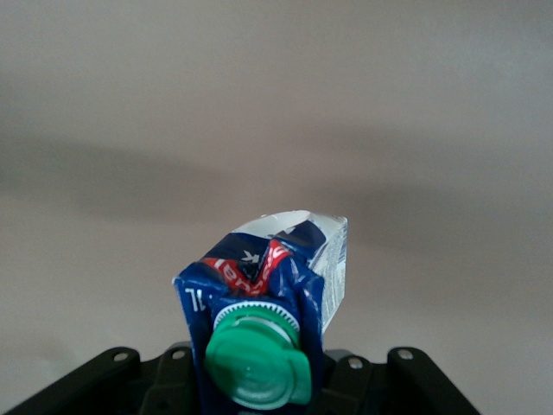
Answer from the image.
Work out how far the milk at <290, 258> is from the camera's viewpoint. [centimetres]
11.8 cm.
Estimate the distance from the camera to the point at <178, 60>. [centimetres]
41.4 cm.
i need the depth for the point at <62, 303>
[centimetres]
56.8 cm.
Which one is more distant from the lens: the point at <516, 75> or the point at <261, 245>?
The point at <516, 75>.
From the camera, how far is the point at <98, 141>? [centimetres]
45.4 cm.
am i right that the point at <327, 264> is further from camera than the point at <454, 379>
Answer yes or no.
No.
